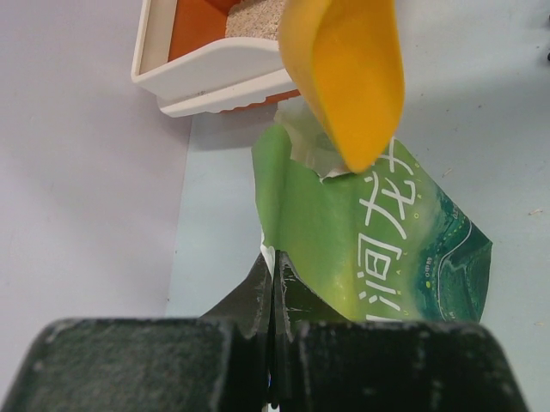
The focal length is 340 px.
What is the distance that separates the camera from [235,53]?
1.276ft

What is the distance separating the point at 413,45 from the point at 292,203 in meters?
0.351

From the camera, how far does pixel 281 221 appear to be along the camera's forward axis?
154 mm

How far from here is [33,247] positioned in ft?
1.579

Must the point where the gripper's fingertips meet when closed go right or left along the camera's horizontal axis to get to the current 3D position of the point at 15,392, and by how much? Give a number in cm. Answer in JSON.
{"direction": "left", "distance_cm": 2.2}

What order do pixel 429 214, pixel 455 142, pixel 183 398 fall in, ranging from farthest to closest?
pixel 455 142 > pixel 429 214 > pixel 183 398

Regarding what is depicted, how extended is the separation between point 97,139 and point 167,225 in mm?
197

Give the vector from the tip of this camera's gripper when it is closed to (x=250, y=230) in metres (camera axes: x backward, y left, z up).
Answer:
(-0.393, 0.042, -0.017)

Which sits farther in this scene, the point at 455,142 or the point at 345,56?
the point at 455,142

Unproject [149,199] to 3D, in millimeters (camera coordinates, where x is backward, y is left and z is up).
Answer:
(-620, 237, 17)

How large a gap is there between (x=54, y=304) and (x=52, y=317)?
0.064ft

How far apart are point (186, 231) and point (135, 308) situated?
0.544 ft

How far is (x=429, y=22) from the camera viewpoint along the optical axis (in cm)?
39.8

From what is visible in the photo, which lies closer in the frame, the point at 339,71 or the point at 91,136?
the point at 339,71

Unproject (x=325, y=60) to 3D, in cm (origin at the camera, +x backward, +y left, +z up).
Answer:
(-16.4, -2.3, 7.3)

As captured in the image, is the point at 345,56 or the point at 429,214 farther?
the point at 429,214

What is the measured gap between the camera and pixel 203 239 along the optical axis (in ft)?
2.013

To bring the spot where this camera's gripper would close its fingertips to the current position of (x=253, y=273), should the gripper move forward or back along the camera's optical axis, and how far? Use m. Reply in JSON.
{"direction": "back", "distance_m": 0.037}

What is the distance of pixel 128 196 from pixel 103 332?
60.8 centimetres

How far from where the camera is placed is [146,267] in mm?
621

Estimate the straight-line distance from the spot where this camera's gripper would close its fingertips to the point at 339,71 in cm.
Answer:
9.8

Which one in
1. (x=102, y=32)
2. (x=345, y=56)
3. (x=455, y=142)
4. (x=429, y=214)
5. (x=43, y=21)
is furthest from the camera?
(x=102, y=32)

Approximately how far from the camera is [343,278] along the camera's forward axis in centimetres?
18.0

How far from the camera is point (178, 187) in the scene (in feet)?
2.189

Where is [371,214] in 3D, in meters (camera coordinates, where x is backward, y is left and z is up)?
(-0.211, -0.059, -0.003)

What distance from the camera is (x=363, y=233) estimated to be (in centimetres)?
20.3

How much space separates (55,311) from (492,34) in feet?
2.232
